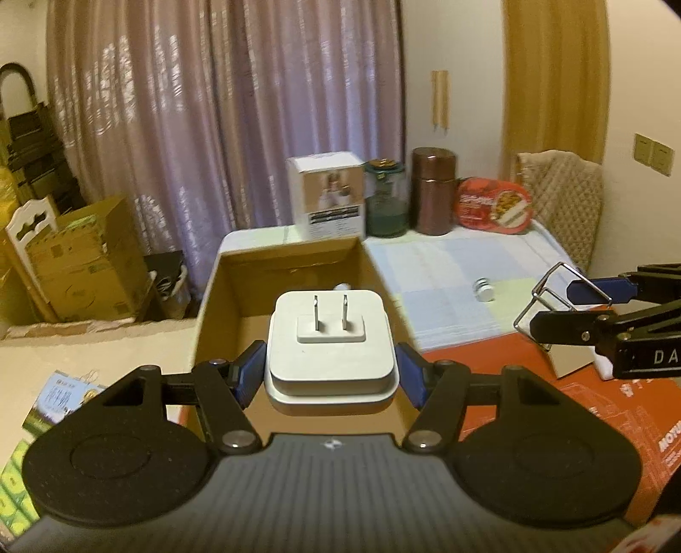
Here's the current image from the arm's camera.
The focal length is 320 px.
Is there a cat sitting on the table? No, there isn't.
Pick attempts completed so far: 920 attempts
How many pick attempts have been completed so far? 920 attempts
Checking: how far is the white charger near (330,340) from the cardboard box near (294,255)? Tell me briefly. About 0.346 meters, straight-line.
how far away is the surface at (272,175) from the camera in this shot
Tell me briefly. Maybe 1.492 meters.
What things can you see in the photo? There are curtains, a table, cardboard boxes, a white plug adapter, a glass jar, a dark brown canister, a red package, a chair and a black gripper.
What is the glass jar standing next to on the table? The glass jar is on the table between a white box and a dark brown canister.
